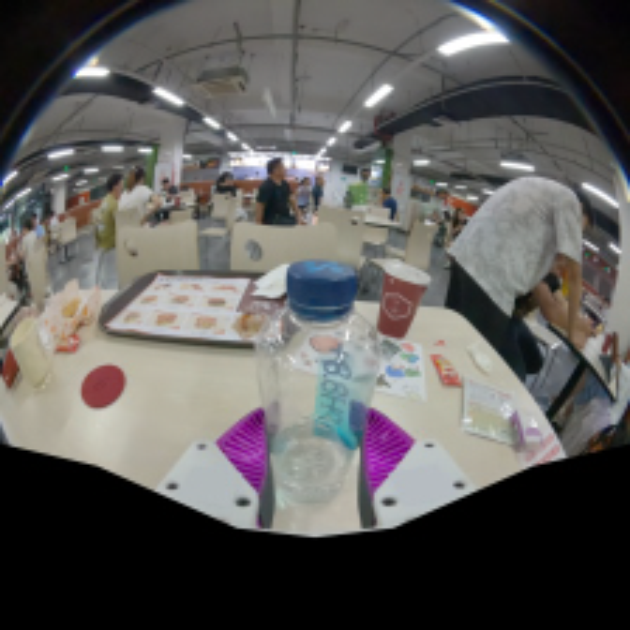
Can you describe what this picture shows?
A gripper with purple fingers is around a blue-capped bottle on a littered table in a busy dining hall, with people and chairs in the background.
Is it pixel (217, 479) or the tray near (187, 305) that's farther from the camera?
The tray near (187, 305)
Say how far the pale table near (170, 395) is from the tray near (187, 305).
9.1 inches
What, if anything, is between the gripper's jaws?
A clear plastic bottle
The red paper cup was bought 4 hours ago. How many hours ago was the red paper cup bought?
4 hours ago
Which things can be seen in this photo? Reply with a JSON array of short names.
["plastic bottle", "tray", "paper cup", "red disc", "table", "chairs", "people", "ceiling lights", "food wrappers", "gripper"]
